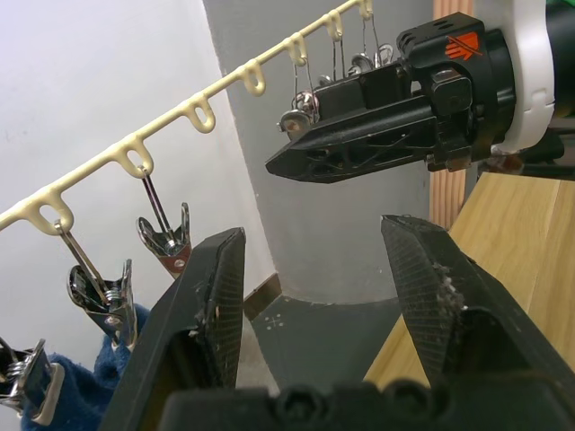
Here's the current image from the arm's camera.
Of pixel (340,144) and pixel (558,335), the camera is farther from pixel (558,335).
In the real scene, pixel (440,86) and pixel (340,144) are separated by 4.1 cm, point to point.
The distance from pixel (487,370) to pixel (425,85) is 10.6 cm.
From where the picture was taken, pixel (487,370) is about 6.6 cm away.
